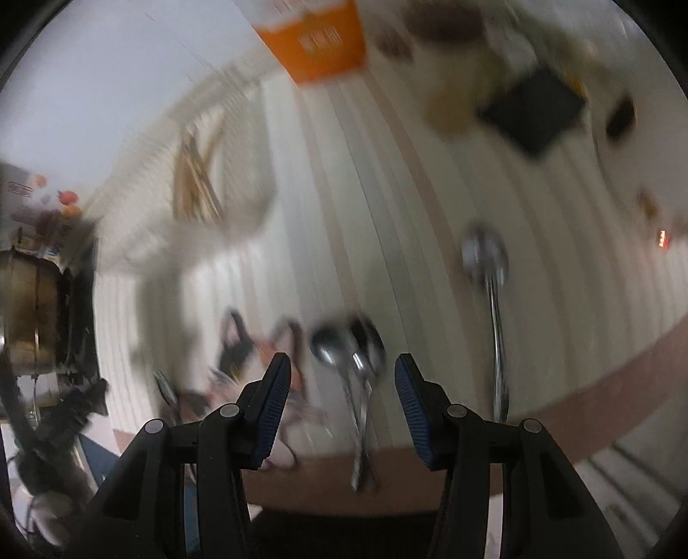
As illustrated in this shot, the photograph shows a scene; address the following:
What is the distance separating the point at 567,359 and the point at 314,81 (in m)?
0.390

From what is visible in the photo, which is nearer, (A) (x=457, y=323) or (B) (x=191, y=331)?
(A) (x=457, y=323)

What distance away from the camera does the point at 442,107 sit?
20.6 cm

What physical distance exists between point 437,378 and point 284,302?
0.142m

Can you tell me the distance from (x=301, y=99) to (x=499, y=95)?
0.220 m

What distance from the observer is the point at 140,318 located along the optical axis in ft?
0.949

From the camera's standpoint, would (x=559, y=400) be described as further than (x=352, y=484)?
No

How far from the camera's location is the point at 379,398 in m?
0.199

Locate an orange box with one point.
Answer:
(320, 41)

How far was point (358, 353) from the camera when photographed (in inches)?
7.66

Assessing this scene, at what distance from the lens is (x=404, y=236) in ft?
0.678

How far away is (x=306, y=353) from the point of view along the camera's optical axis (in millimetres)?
219

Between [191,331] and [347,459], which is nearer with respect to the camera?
[347,459]

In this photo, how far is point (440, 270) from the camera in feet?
0.646

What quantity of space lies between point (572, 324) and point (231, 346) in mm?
309

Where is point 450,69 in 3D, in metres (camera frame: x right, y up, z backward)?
(0.115, 0.245, -0.206)

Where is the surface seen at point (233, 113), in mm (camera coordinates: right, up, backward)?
(-153, 237, -279)

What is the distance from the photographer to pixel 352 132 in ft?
0.752

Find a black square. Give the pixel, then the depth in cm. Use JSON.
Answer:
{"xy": [533, 107], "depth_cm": 16.9}
